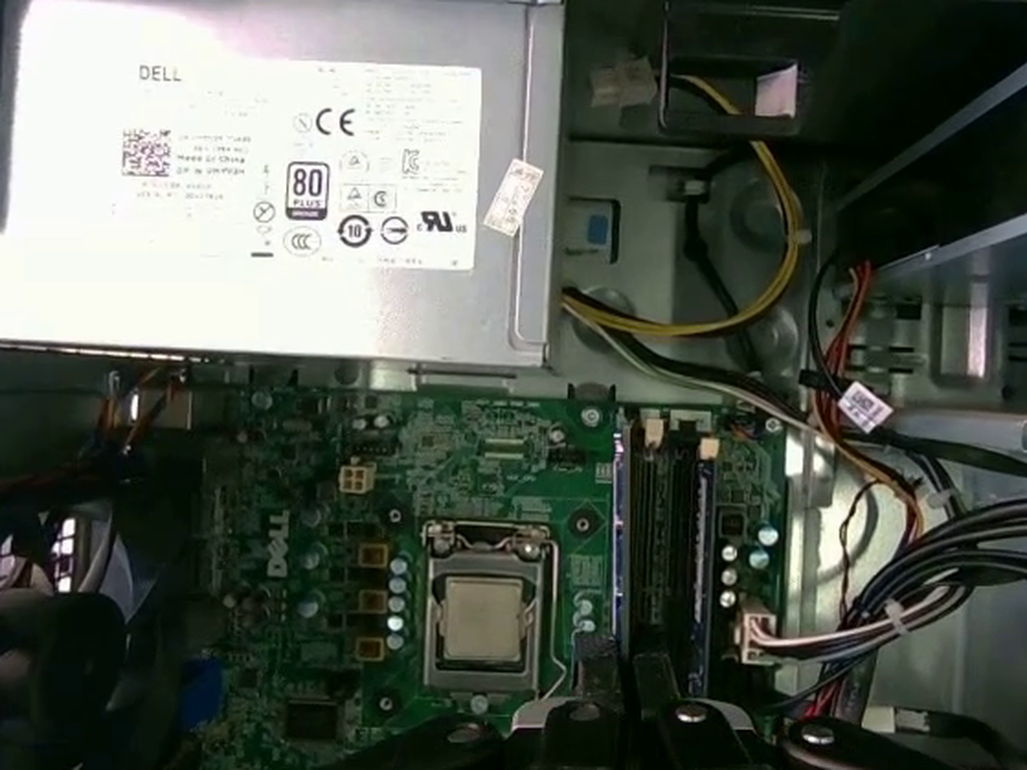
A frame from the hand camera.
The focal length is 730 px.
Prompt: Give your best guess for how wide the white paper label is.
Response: Approximately 41 mm

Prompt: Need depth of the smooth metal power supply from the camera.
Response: Approximately 150 mm

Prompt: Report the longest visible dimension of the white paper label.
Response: Approximately 83 mm

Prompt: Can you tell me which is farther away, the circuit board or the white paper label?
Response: The circuit board

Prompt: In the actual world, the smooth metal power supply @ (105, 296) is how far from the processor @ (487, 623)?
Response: Approximately 187 mm

